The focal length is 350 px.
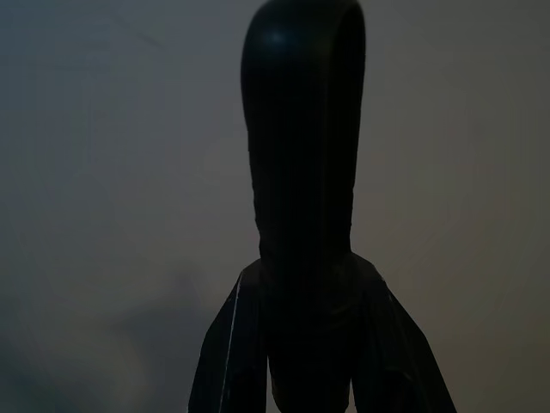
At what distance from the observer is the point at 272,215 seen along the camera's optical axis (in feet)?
0.204

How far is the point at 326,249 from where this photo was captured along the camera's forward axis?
0.211 feet

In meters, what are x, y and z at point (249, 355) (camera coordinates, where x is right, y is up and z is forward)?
(-0.005, -0.028, 0.064)

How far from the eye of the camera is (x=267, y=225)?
0.065 meters

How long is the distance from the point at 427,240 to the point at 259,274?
282mm

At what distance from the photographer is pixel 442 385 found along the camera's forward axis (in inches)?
2.48

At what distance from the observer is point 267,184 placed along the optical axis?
6.0cm

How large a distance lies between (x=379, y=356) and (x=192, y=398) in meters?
0.035

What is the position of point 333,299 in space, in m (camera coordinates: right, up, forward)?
(0.012, -0.019, 0.069)

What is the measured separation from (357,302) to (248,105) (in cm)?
4.6

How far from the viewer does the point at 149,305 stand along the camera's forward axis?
368 millimetres

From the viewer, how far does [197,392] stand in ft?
0.204

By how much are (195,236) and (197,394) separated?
0.269 metres

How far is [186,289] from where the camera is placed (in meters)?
0.356

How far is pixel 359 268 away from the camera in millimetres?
81

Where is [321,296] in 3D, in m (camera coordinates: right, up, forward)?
(0.009, -0.018, 0.068)
